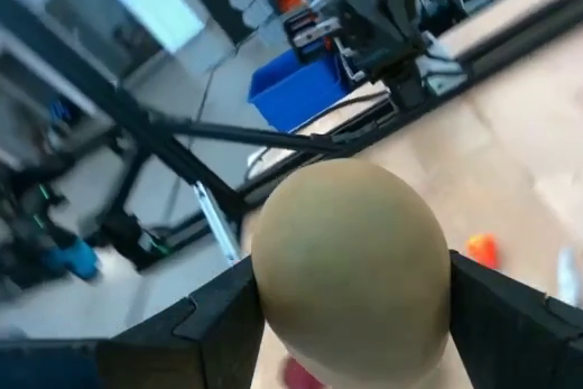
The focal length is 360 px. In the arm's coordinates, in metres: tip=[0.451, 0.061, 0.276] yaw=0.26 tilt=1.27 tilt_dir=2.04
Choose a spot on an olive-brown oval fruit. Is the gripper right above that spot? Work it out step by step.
Olive-brown oval fruit: at (350, 288)
Where the gripper would land: (350, 264)
Error right in the image: about 0.007 m
Error up in the image: about -0.020 m
Image right, in the arm's axes = (cos(yaw), sin(yaw)) = (cos(0.26), sin(0.26)) = (0.966, 0.257)
Image up, in the arm's axes = (-sin(yaw), cos(yaw)) = (-0.257, 0.966)
Move = error right * image right + error up * image up = 0.007 * (0.966, 0.257) + (-0.020) * (-0.257, 0.966) = (0.012, -0.018) m
New position = tip + move = (0.451, 0.061) + (0.012, -0.018) = (0.463, 0.043) m
Distance to move = sqrt(0.012^2 + (-0.018)^2) = 0.022 m
Lined up (within 0.02 m)? 0.022 >= 0.02, so no
